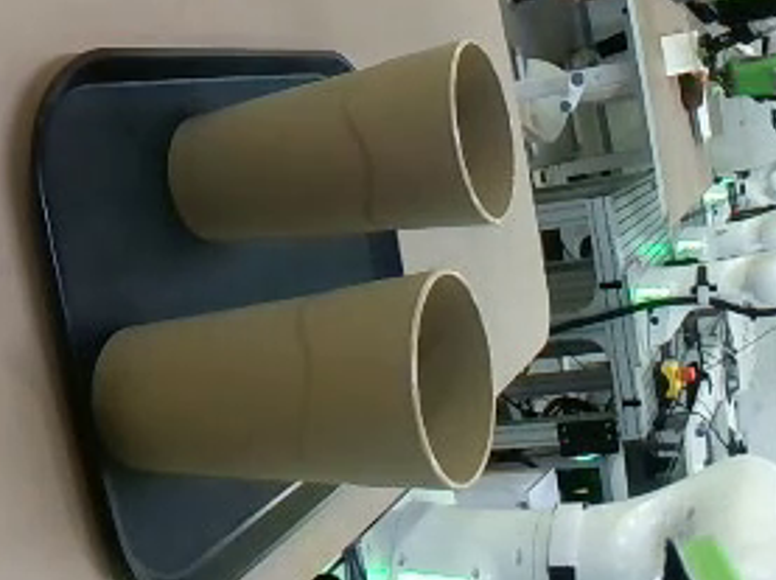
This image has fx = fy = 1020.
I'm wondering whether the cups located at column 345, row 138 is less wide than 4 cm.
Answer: no
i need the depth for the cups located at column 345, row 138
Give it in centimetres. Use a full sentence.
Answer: The camera depth at the cups located at column 345, row 138 is 44.5 cm.
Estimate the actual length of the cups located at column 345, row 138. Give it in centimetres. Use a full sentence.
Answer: Measured end to end, the cups located at column 345, row 138 are approximately 17.2 cm.
